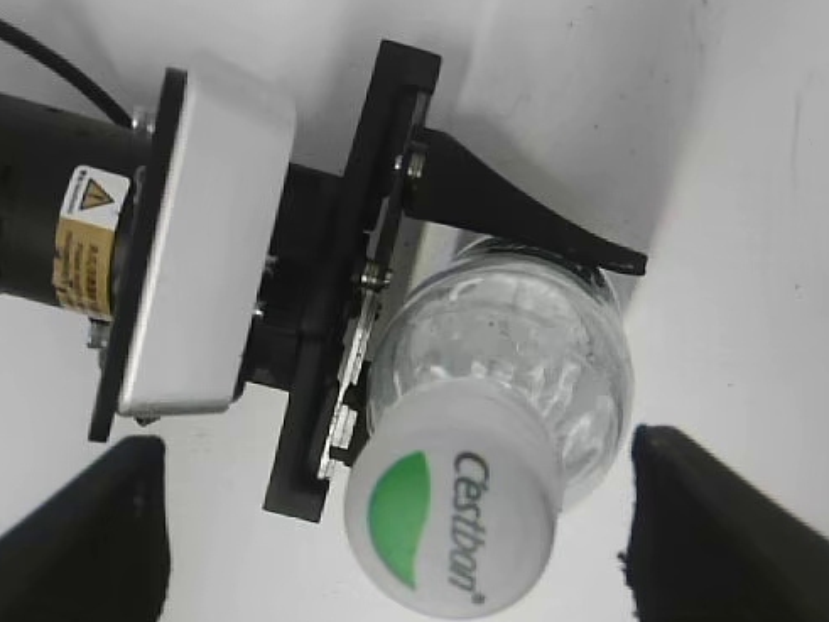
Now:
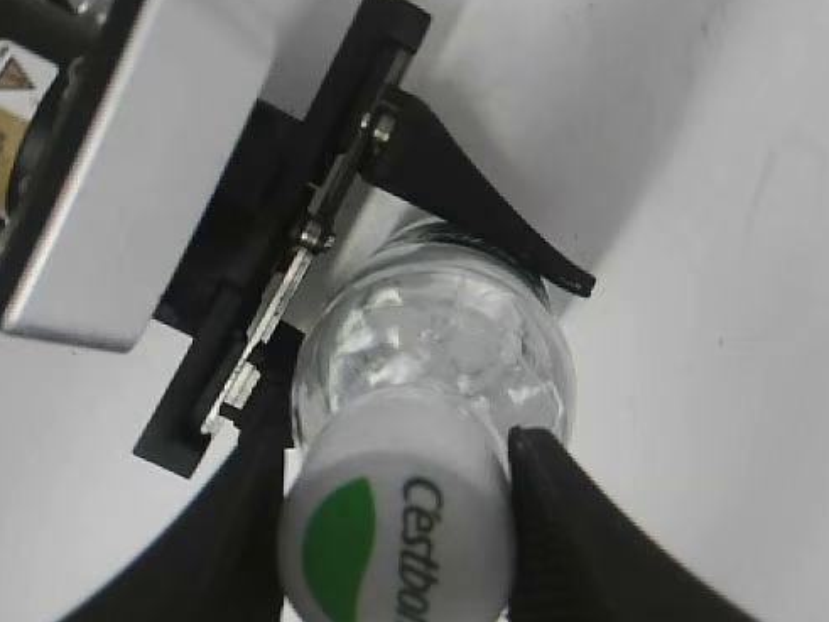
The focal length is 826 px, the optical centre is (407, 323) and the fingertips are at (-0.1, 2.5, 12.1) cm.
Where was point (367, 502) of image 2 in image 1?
[423, 475]
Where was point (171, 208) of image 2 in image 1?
[232, 275]
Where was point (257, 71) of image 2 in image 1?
[284, 142]
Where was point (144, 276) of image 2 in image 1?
[226, 339]
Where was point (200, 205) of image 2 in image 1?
[254, 267]
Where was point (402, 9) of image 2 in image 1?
[413, 56]
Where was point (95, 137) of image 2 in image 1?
[162, 230]
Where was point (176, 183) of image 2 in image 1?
[232, 252]
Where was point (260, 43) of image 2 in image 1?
[283, 117]
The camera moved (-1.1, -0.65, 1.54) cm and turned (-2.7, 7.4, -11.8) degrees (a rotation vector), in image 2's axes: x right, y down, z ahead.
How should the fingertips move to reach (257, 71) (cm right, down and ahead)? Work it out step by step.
Same point in image 1: (284, 142)
Lens distortion: small
With the camera's turn undone = (284, 142) rotated by (2.7, -7.4, 11.8) degrees = (217, 62)
Parallax in x = 217 − 257 = -40 px
Pixels from centre = 217 − 407 = -190 px
Depth = (focal length × move right − pixels from centre × move ahead) / parallax = (826 × (-1.1) − (-190) × 1.54) / (-40) = (-908.6 − (-292.6)) / (-40) = -616 / (-40) = 15.4 cm
Right of the camera = (x − centre x) × depth / focal length = (257 − 407) × 15.4 / 826 = -2.8 cm
Down from the camera = (y − centre y) × depth / focal length = (71 − 323) × 15.4 / 826 = -4.7 cm
Offset = (right, down, depth) − fingertips = (-2.8, -4.7, 15.4) − (-0.1, 2.5, 12.1) = (-2.7, -7.2, 3.3) cm
Is that point where the fingertips would close? no
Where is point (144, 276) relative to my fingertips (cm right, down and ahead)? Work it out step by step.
Same point in image 1: (226, 339)
Lens distortion: small
With the camera's turn undone = (226, 339) rotated by (2.7, -7.4, 11.8) degrees = (115, 250)
Parallax in x = 115 − 144 = -29 px
Pixels from centre = 115 − 407 = -292 px
Depth = (focal length × move right − pixels from centre × move ahead) / parallax = (826 × (-1.1) − (-292) × 1.54) / (-29) = (-908.6 − (-449.68)) / (-29) = -458.92 / (-29) = 15.8 cm
Right of the camera = (x − centre x) × depth / focal length = (144 − 407) × 15.8 / 826 = -5.0 cm
Down from the camera = (y − centre y) × depth / focal length = (276 − 323) × 15.8 / 826 = -0.9 cm
Offset = (right, down, depth) − fingertips = (-5.0, -0.9, 15.8) − (-0.1, 2.5, 12.1) = (-4.9, -3.4, 3.7) cm
Is that point where the fingertips would close? no
